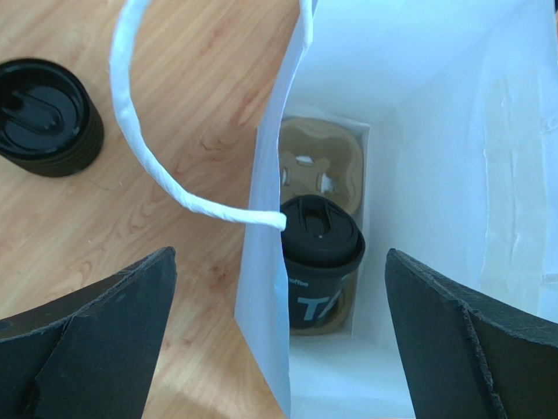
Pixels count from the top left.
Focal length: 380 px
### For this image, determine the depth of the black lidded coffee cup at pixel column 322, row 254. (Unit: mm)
292 millimetres from the camera.

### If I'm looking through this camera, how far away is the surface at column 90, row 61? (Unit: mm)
I'd estimate 402 millimetres.

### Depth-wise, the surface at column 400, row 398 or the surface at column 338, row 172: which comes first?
Should be the surface at column 400, row 398.

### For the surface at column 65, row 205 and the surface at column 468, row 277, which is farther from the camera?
Looks like the surface at column 65, row 205.

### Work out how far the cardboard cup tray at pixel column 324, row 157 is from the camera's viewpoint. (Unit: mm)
The cardboard cup tray at pixel column 324, row 157 sits about 423 millimetres away.

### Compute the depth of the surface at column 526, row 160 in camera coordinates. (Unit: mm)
195 millimetres, roughly.

